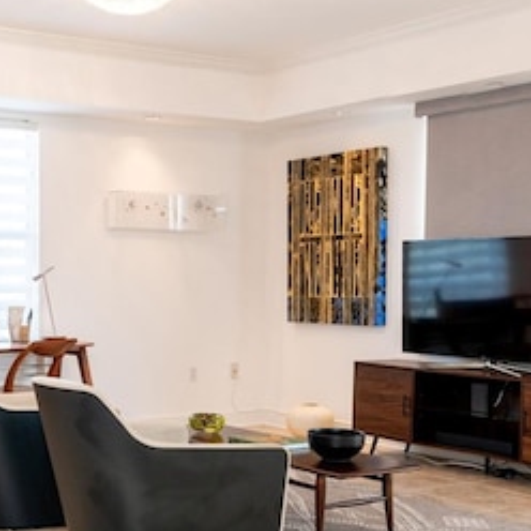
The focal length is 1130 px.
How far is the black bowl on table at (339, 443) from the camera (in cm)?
493.4
